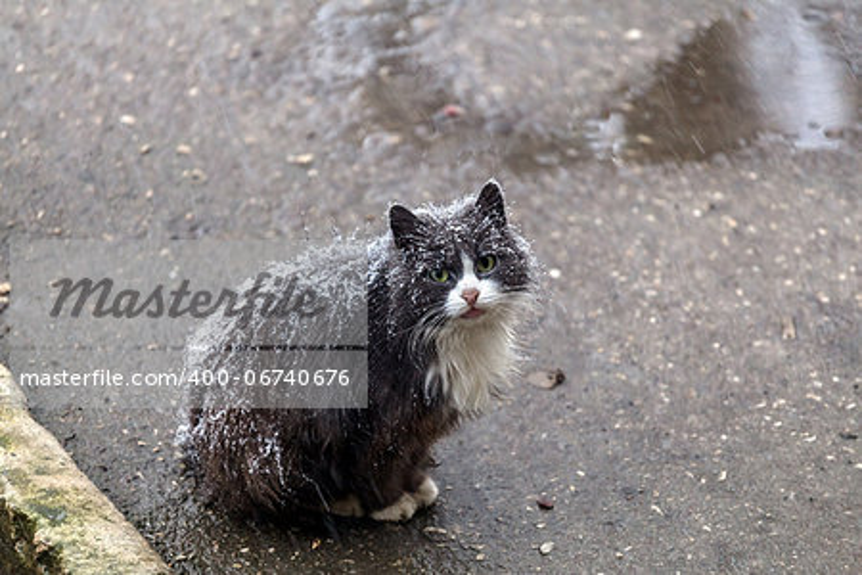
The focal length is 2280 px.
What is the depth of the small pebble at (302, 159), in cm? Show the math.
Edge pixels: (287, 161), (314, 157)
Physical size ≈ 15.2 cm
Size in the image = sqrt((314 - 287)^2 + (161 - 157)^2) = 27 px
Distance = focal length * physical size / size in the image = 2280 * 15.2 / 27 = 1283.6 cm
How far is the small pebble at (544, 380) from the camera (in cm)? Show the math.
Edge pixels: (527, 380), (565, 376)
Physical size ≈ 17.0 cm
Size in the image = sqrt((565 - 527)^2 + (380 - 376)^2) = 38 px
Distance = focal length * physical size / size in the image = 2280 * 17.0 / 38 = 1020.0 cm
